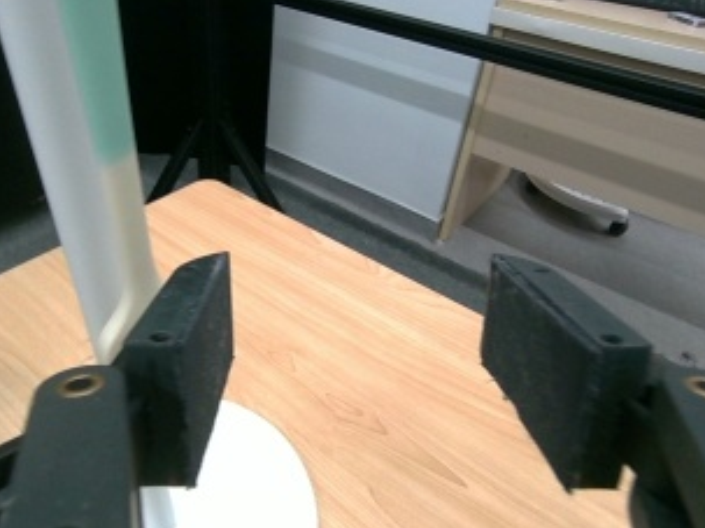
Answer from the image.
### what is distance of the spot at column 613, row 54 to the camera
116.0 centimeters.

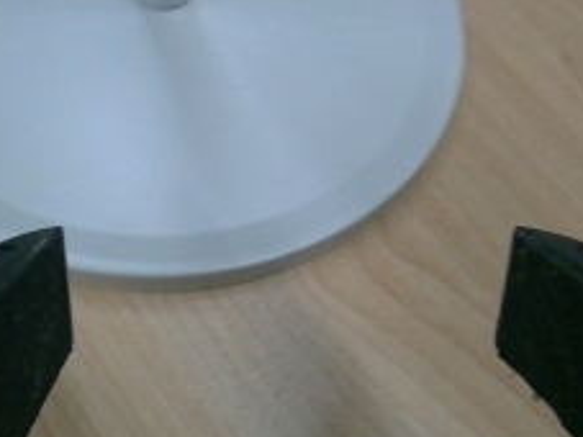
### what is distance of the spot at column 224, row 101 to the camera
17.7 centimeters.

